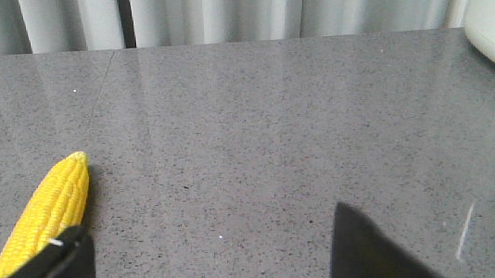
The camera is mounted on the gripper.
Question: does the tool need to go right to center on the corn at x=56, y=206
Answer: no

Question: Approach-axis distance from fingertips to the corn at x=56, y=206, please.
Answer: 23.4 centimeters

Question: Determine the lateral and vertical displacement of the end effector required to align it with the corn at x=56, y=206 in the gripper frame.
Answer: left by 12.9 centimeters; down by 12.1 centimeters

